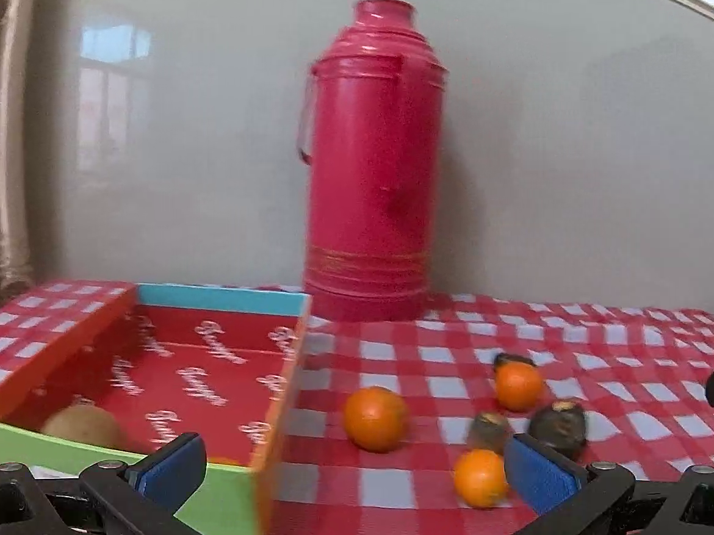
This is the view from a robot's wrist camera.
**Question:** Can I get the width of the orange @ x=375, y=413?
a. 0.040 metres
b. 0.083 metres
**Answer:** a.

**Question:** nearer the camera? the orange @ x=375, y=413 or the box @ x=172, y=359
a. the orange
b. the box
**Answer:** a.

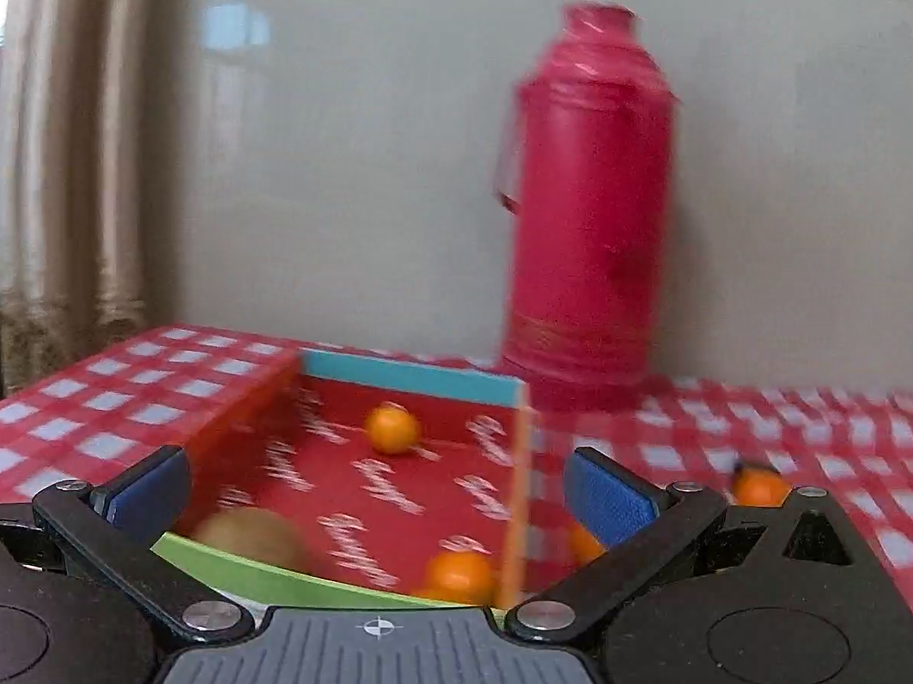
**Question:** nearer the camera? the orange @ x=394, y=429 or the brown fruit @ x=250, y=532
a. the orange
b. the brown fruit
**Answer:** b.

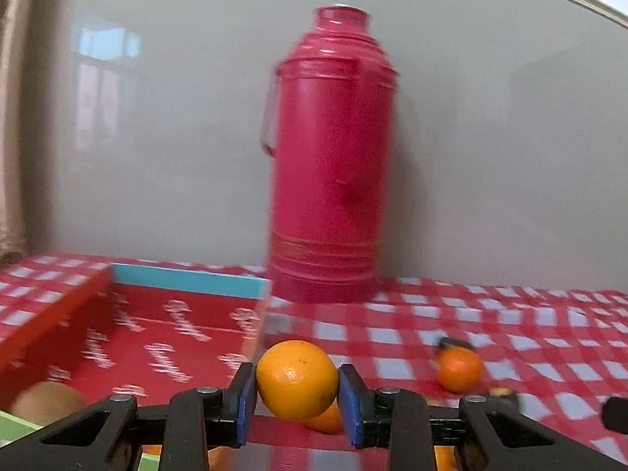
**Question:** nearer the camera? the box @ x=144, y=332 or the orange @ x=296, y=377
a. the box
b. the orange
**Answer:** b.

